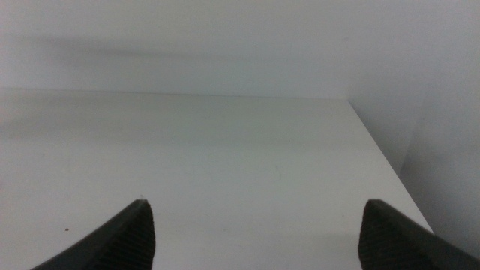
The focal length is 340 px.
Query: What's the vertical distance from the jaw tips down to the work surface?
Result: About 15.4 cm
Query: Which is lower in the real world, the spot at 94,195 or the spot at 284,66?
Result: The spot at 94,195
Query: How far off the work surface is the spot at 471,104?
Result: About 4.4 cm
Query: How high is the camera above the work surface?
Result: About 23.8 cm
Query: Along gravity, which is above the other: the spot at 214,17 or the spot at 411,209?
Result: The spot at 214,17
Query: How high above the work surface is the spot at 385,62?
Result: About 7.5 cm
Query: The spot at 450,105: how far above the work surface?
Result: About 2.4 cm
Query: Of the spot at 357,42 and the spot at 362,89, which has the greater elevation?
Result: The spot at 357,42
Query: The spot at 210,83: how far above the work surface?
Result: About 2.6 cm
